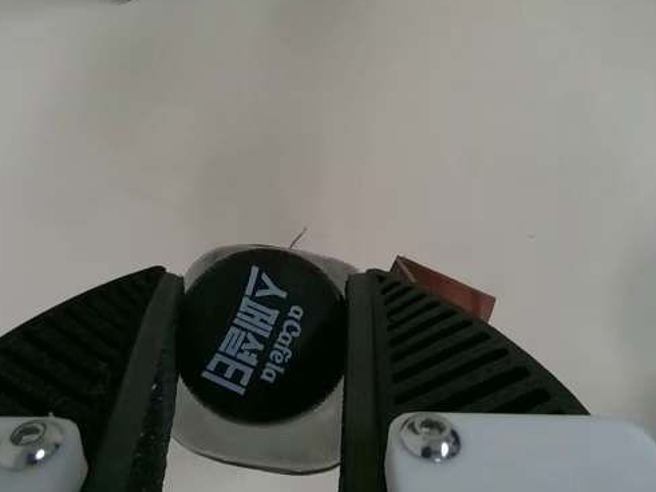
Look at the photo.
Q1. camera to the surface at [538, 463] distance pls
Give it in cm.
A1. 6.6 cm

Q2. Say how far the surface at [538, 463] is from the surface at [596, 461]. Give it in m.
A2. 0.007 m

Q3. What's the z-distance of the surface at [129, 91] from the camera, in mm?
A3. 334 mm

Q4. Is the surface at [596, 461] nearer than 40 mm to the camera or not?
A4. no

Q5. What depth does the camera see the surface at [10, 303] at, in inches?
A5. 11.4 in

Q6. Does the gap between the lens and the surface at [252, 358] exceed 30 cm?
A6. no

